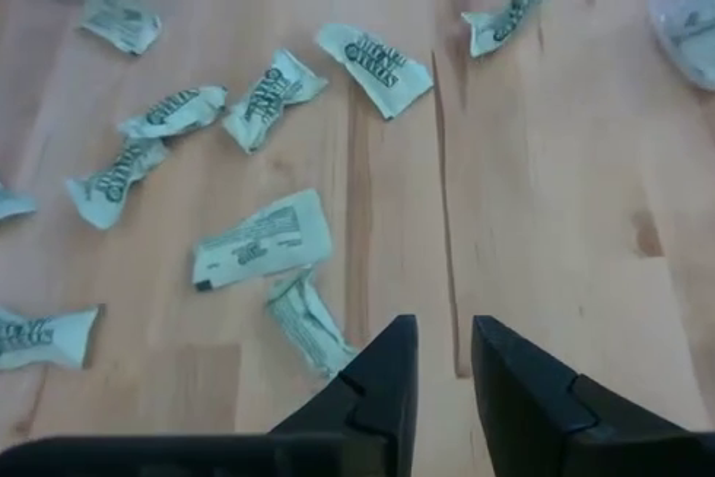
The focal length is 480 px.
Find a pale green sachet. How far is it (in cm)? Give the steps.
Pixel: (280, 241)
Edges: (194, 259), (326, 222)
Span in pixels = √((326 − 194)² + (259 − 222)²) = 137 px
Physical span ≈ 5.9 cm
Depth = focal length × physical span / span in pixels = 480 × 5.9 / 137 = 20.7 cm
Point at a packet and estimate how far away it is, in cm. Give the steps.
Pixel: (289, 85)
Edges: (233, 136), (304, 64)
Span in pixels = √((304 − 233)² + (136 − 64)²) = 101 px
Physical span ≈ 5.3 cm
Depth = focal length × physical span / span in pixels = 480 × 5.3 / 101 = 25.2 cm
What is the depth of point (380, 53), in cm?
23.6
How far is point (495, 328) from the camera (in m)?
0.098
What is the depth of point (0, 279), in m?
0.222
